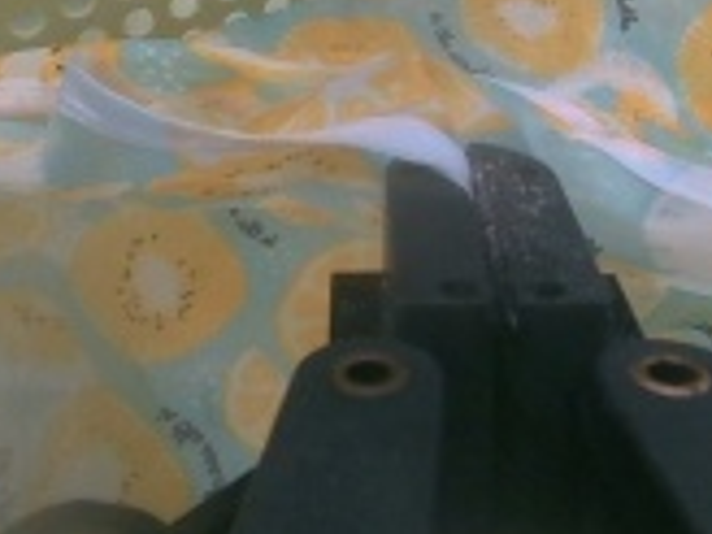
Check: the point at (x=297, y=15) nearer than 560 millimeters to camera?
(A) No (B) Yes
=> B
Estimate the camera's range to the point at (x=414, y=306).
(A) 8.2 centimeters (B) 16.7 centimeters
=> A
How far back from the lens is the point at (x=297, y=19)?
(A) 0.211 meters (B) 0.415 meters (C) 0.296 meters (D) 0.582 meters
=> C
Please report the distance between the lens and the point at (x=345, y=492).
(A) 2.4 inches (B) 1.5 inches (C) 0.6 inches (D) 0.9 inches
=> A
